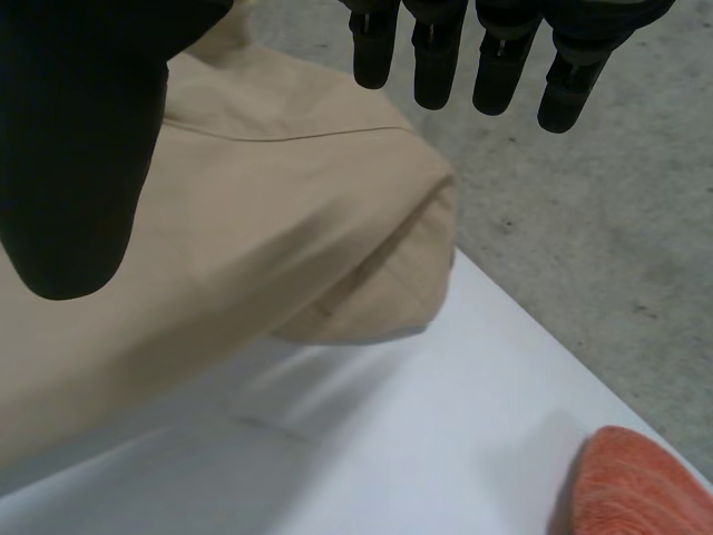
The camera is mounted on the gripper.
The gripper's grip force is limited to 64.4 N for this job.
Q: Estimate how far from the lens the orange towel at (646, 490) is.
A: ~0.298 m.
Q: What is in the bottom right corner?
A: An orange, textured cloth-like item
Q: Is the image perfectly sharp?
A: No, it is somewhat soft and blurry, especially at the lower left.
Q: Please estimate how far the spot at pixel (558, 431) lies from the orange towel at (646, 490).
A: ~0.099 m.
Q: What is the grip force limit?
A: 64.4 N
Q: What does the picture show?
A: Black robot fingers hang over a tan cloth on a white table, with an orange cloth-like item near the table's edge and a grey floor beyond.
